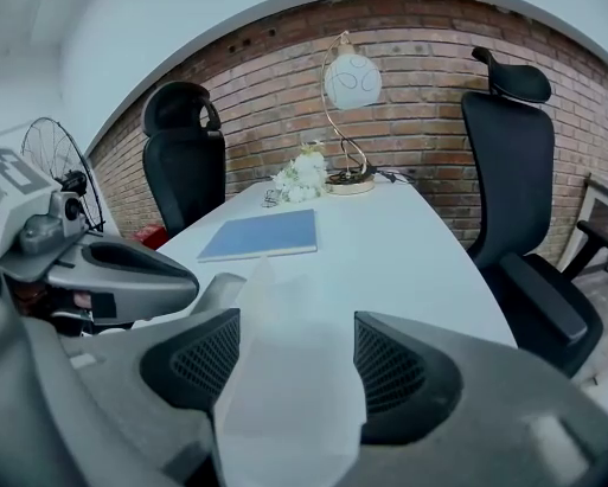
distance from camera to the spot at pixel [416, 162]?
59.1 centimeters.
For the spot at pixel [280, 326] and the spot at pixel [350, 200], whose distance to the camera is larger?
The spot at pixel [350, 200].
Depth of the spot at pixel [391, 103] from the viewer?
49.9 centimeters.
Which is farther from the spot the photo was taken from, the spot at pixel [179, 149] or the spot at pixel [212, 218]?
The spot at pixel [212, 218].
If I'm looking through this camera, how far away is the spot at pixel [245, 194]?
63.0 centimeters.
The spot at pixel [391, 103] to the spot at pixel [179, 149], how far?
70.9 centimeters.
